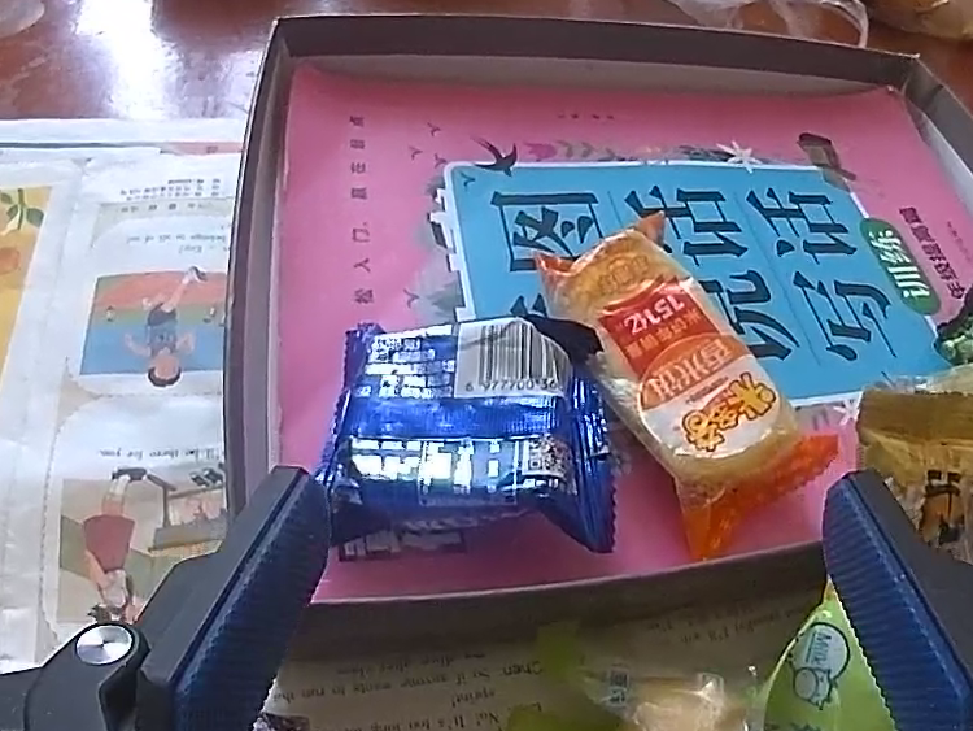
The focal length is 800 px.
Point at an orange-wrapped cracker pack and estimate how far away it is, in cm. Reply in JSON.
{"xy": [679, 381], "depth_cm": 20.9}
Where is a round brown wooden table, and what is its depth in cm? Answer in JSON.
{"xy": [4, 4], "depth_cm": 33.1}
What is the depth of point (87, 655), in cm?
6.7
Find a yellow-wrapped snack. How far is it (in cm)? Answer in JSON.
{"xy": [925, 433], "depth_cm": 16.7}
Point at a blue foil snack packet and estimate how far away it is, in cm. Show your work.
Position in the image: (458, 458)
Edges: (332, 431), (609, 436)
Size in the image = sqrt((609 - 332)^2 + (436 - 431)^2) = 277 px
Actual size: about 6.6 cm
Depth = focal length * actual size / size in the image = 800 * 6.6 / 277 = 19.1 cm
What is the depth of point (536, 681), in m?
0.174
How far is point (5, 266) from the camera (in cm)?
22.2
